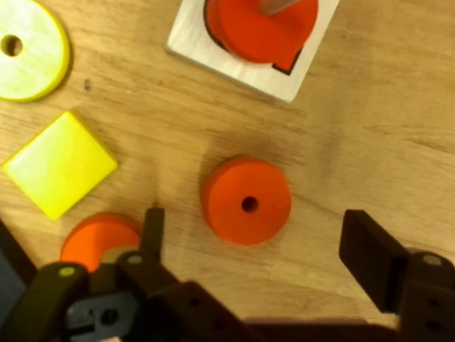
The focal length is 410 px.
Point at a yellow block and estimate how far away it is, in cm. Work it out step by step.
Pixel: (60, 165)
Opposite edges: (26, 195), (94, 136)
Apparent span = √((94 − 26)² + (195 − 136)²) = 90 px
Real span ≈ 3.4 cm
Distance = focal length × real span ÷ apparent span = 410 × 3.4 ÷ 90 = 15.5 cm
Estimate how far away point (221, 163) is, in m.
0.175
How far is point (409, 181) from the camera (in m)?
0.188
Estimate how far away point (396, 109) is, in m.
0.179
